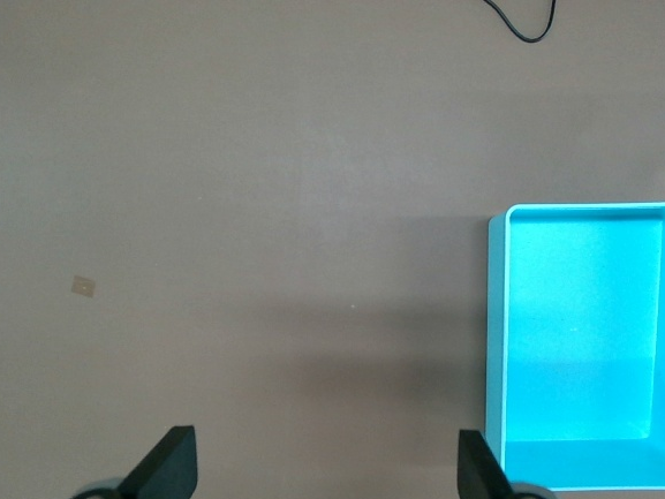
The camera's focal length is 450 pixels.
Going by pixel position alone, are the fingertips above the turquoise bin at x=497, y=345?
no
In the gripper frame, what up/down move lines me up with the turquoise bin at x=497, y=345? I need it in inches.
2.4 down
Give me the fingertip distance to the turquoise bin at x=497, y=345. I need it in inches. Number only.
15.7
